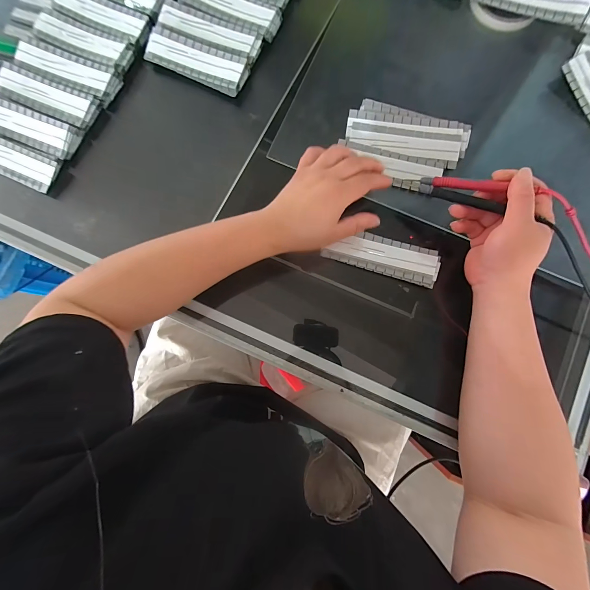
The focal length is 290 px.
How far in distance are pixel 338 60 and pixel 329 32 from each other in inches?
1.66

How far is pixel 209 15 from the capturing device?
376 mm

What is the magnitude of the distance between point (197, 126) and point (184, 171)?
0.219ft

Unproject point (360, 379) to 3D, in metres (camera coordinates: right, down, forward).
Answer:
(0.072, 0.093, 0.322)

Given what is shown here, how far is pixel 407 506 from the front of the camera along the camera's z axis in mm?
987

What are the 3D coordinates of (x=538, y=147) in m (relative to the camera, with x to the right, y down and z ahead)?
(0.285, -0.173, 0.344)

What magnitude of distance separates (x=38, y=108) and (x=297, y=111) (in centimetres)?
32.2

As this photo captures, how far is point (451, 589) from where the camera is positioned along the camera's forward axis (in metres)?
0.201

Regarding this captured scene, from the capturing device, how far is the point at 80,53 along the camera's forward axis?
14.65 inches

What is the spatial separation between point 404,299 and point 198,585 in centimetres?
96.3

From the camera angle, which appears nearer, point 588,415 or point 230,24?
point 588,415

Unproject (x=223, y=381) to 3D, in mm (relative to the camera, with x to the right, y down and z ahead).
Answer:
(-119, 143, 487)

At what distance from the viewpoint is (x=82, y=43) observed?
37.5 centimetres

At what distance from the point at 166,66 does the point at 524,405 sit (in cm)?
54.0

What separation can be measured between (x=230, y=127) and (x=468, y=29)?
32.4cm

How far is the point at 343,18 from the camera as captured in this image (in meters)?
0.366

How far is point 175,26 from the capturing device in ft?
1.223

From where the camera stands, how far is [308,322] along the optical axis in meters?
0.679

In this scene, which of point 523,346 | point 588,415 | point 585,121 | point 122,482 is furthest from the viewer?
point 585,121

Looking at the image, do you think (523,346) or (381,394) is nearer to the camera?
(523,346)

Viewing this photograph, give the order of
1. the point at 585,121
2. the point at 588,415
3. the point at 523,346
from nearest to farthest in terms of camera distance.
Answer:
the point at 523,346 → the point at 588,415 → the point at 585,121

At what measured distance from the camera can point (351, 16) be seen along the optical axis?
0.364m
